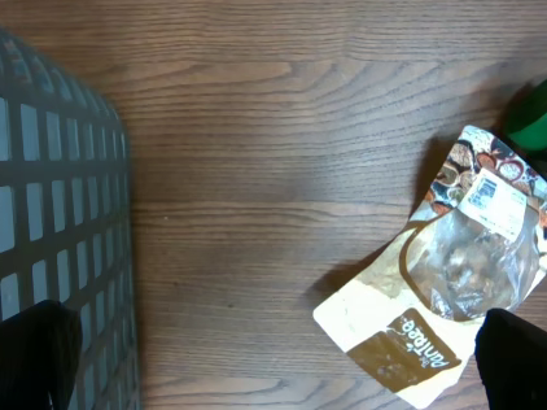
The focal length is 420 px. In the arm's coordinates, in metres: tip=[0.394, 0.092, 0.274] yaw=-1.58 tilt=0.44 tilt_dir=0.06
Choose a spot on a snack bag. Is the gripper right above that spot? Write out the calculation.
Snack bag: pixel (467, 261)
Going straight down, the gripper lands at: (283, 209)
Offset right in the picture ~ 0.148 m
Offset up in the picture ~ -0.037 m
Picture right, in the arm's axes = (cos(yaw), sin(yaw)) = (cos(-1.58), sin(-1.58)) = (-0.009, -1.000)
Picture up, in the arm's axes = (-sin(yaw), cos(yaw)) = (1.000, -0.009)
Move = offset right * picture right + offset up * picture up = 0.148 * (-0.009, -1.000) + (-0.037) * (1.000, -0.009) = (-0.038, -0.148) m
Goal = tip + move = (0.394, 0.092) + (-0.038, -0.148) = (0.356, -0.056) m
Distance to move = sqrt((-0.038)**2 + (-0.148)**2) = 0.153 m
Lined up (within 0.02 m)? 0.153 >= 0.02, so no
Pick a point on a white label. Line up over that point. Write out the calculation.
White label: pixel (493, 204)
Going straight down, the gripper lands at: (283, 209)
Offset right in the picture ~ 0.161 m
Offset up in the picture ~ 0.010 m
Picture right, in the arm's axes = (cos(yaw), sin(yaw)) = (cos(-1.58), sin(-1.58)) = (-0.009, -1.000)
Picture up, in the arm's axes = (-sin(yaw), cos(yaw)) = (1.000, -0.009)
Move = offset right * picture right + offset up * picture up = 0.161 * (-0.009, -1.000) + 0.010 * (1.000, -0.009) = (0.009, -0.161) m
Goal = tip + move = (0.394, 0.092) + (0.009, -0.161) = (0.403, -0.069) m
Distance to move = sqrt(0.009**2 + (-0.161)**2) = 0.161 m
Lined up to begin with (within 0.02 m)? 0.161 >= 0.02, so no
